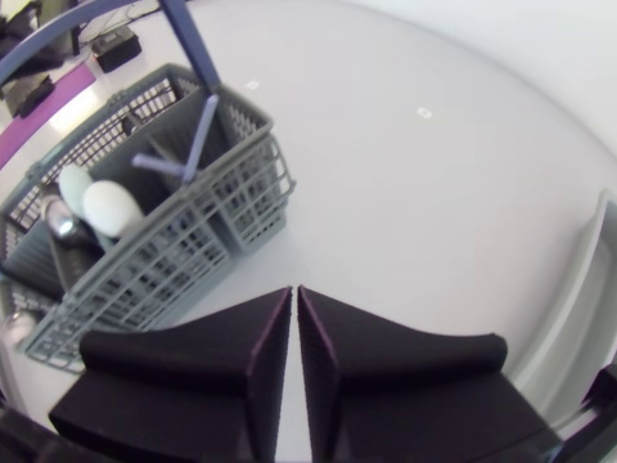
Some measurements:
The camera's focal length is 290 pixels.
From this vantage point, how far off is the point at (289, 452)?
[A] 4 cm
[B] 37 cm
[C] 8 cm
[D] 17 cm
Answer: D
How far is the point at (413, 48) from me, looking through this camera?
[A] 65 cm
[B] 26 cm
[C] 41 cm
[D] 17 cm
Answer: C
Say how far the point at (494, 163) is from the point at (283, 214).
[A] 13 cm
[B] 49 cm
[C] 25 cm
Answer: C
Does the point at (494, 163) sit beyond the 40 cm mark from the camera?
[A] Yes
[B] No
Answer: B
